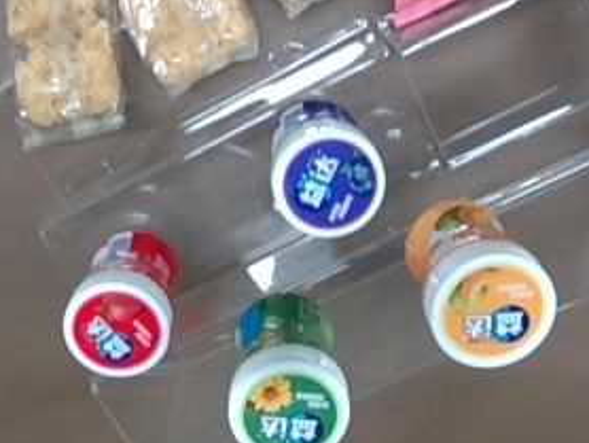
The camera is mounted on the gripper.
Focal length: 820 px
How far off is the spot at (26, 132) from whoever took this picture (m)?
roughly 0.498 m

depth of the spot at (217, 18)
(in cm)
roughly 48.5 cm

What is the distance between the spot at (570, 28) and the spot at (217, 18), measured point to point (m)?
roughly 0.234 m

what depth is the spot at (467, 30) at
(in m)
roughly 0.543 m

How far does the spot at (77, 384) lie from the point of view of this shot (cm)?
roughly 61.2 cm

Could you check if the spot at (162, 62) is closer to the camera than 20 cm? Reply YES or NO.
NO

